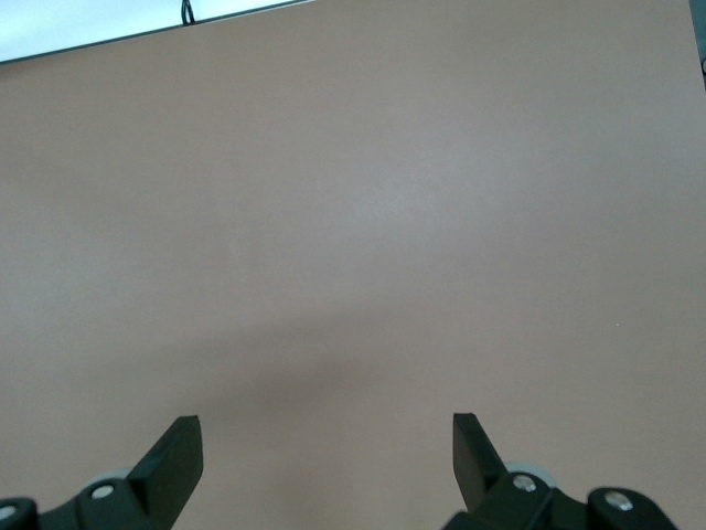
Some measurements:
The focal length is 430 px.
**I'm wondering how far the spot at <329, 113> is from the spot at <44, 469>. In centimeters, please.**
72.7 cm.

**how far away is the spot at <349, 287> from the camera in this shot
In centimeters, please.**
65.9 cm.

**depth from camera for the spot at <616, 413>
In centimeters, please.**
66.4 cm.

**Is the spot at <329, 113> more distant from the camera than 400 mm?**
Yes.

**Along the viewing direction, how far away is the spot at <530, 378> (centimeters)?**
66.3 cm.

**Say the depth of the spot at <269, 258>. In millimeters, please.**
659 mm.

